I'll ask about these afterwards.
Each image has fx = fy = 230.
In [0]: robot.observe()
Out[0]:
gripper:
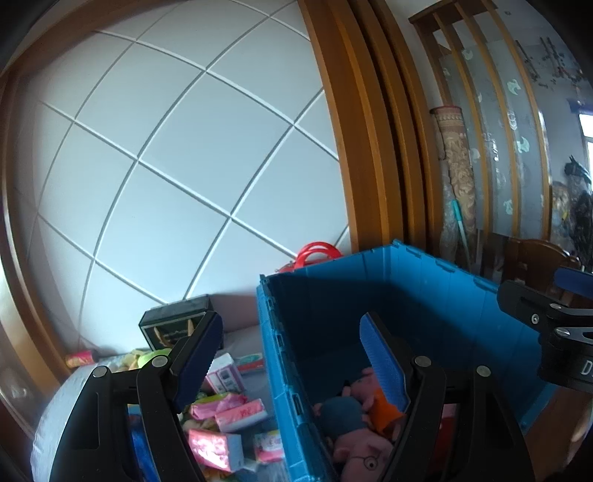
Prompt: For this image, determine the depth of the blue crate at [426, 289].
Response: 49.1cm

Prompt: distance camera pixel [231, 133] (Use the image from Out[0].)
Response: 71.9cm

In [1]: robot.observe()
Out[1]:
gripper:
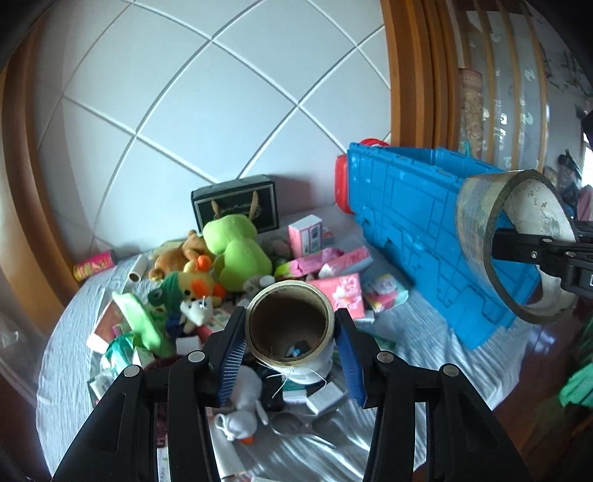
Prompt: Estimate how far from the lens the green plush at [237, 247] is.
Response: 52.6cm

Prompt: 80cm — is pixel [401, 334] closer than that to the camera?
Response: yes

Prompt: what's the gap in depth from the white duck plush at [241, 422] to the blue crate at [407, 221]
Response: 17.3cm

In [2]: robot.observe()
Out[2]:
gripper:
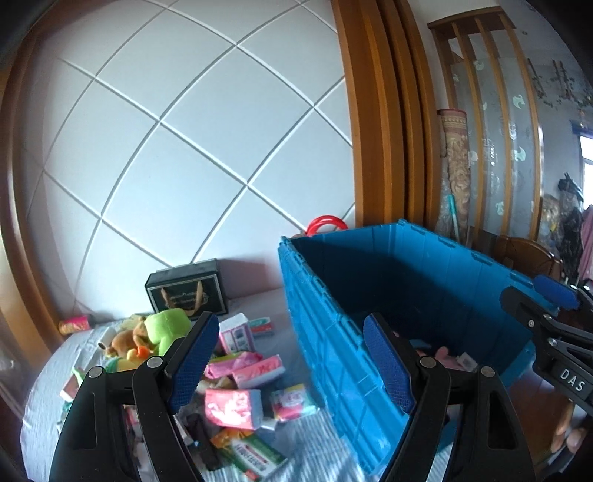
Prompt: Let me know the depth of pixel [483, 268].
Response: 37.7cm

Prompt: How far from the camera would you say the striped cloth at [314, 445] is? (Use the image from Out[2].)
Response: 34.1cm

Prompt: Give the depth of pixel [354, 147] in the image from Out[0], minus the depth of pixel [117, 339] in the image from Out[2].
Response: 23.1cm

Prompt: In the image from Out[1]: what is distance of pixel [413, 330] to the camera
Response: 41.3cm

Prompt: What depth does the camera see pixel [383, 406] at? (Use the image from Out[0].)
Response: 35.7cm

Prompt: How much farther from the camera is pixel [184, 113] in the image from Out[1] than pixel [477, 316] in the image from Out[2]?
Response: 21.7cm

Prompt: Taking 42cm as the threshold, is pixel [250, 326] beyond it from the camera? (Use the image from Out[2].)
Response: yes

